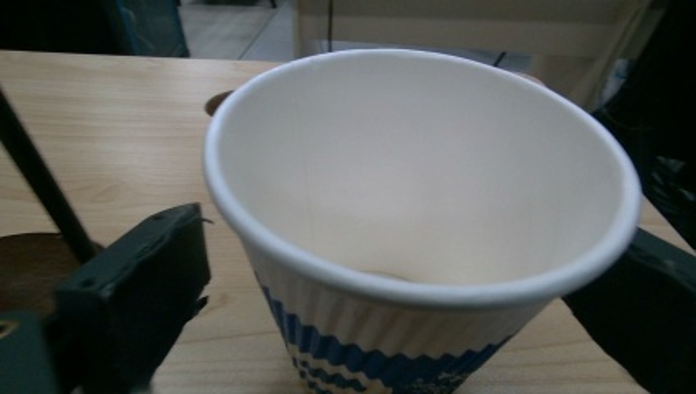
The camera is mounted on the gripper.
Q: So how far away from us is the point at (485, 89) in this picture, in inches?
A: 3.7
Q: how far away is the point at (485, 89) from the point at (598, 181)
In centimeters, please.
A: 4.2
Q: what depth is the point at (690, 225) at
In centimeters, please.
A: 96.7
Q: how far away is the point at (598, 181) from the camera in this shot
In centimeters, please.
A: 6.2
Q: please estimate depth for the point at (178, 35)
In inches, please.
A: 69.4
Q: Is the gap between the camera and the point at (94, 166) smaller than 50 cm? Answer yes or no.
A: yes
